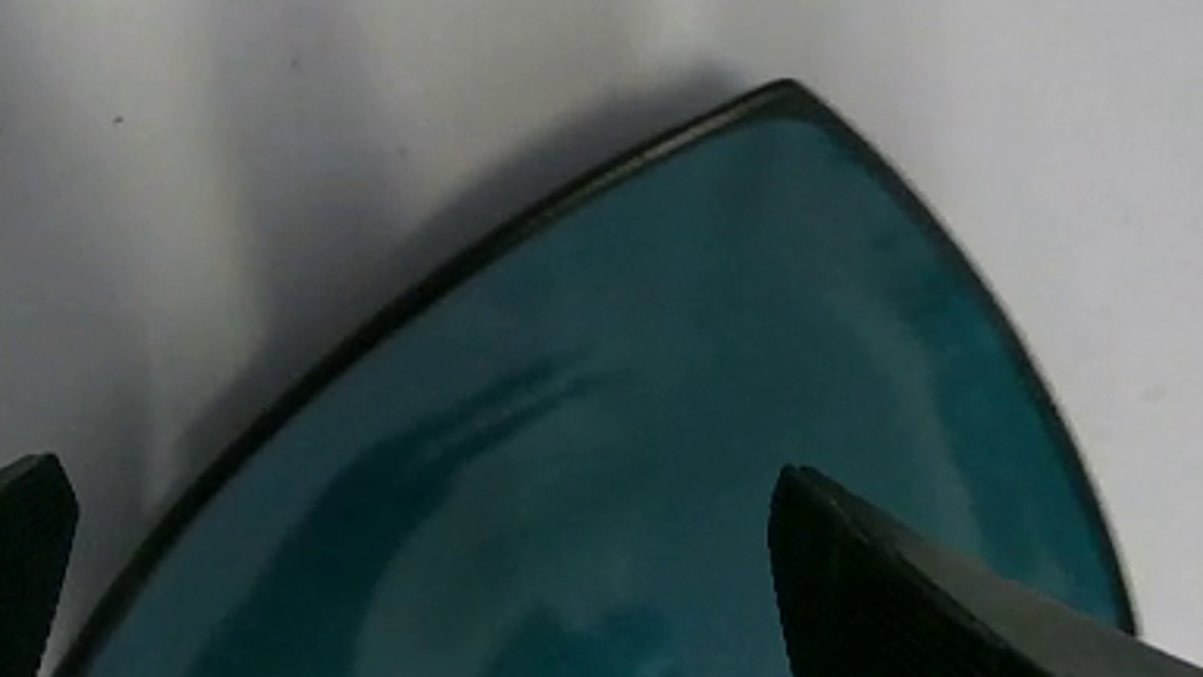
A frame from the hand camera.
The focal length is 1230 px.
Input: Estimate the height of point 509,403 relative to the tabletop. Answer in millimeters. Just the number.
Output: 16
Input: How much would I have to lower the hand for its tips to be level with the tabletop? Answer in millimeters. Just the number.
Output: 58
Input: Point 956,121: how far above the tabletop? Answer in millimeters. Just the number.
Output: 0
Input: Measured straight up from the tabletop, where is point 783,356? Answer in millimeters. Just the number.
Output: 17
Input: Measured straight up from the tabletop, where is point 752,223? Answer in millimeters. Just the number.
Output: 18
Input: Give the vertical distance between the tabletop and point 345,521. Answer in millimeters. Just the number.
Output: 16
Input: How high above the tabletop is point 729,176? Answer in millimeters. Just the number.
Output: 19
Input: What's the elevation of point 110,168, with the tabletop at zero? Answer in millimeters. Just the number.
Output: 0
